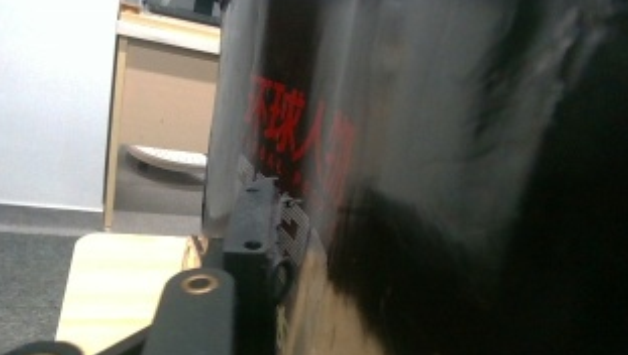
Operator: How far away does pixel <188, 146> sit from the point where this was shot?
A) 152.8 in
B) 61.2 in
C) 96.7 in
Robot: B
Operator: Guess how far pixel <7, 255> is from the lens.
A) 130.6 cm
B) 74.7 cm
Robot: A
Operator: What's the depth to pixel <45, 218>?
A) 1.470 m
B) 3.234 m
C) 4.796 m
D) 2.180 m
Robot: A
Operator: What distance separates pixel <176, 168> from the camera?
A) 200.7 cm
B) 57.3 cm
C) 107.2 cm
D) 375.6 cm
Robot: A
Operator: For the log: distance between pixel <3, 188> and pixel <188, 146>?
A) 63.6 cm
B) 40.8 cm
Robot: A
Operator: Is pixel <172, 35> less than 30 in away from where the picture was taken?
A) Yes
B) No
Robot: B
